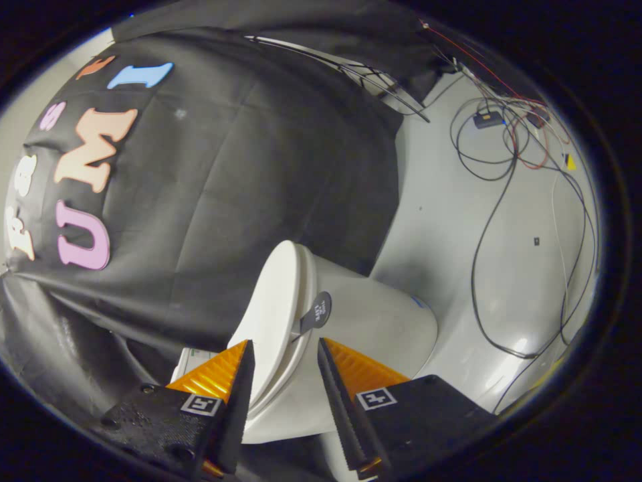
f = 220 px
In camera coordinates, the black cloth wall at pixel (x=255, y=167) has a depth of 53.3 centimeters.
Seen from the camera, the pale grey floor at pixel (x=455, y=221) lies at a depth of 44.0 centimeters.
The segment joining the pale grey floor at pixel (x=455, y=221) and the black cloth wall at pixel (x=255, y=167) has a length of 53.6 centimeters.
